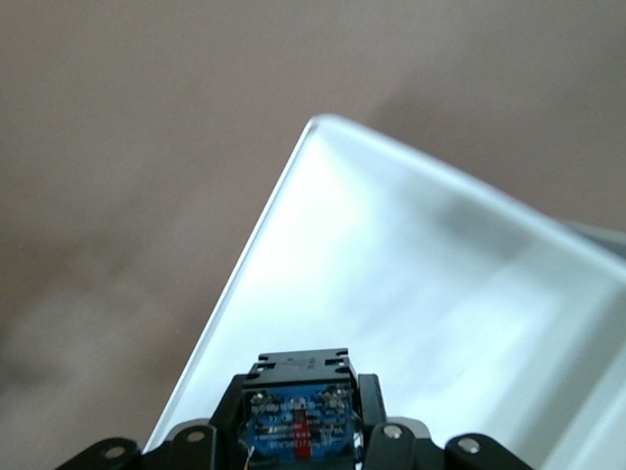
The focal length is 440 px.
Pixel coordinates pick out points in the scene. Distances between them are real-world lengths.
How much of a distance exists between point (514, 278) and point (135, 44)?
0.278 m

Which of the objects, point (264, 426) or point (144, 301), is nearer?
point (264, 426)

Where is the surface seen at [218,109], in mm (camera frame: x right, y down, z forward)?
(-63, -84, 292)

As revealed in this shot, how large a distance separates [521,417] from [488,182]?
15.0 centimetres

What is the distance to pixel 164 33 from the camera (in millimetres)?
286

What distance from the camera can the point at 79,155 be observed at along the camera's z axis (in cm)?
30.0

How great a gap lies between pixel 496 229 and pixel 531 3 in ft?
0.511

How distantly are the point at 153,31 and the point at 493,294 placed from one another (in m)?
0.268

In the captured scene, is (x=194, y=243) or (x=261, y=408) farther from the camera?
(x=194, y=243)

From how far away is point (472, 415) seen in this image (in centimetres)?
24.3

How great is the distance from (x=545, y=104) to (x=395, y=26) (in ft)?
0.371

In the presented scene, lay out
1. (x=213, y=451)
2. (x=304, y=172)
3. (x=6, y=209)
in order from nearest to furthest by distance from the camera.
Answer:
(x=213, y=451), (x=304, y=172), (x=6, y=209)

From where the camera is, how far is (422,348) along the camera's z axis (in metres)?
0.240

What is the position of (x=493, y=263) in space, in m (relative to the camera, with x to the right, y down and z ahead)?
(0.100, 0.016, 0.237)

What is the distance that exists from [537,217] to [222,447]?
235 mm

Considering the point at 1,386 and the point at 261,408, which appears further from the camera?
the point at 1,386

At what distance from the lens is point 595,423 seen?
26.5cm

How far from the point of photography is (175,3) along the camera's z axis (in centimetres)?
28.4

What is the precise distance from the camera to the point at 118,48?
289 mm

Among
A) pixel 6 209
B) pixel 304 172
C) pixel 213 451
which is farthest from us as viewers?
pixel 6 209

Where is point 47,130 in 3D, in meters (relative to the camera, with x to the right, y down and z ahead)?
(-0.178, -0.070, 0.299)

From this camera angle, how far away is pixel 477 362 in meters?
0.240

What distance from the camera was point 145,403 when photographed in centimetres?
32.1
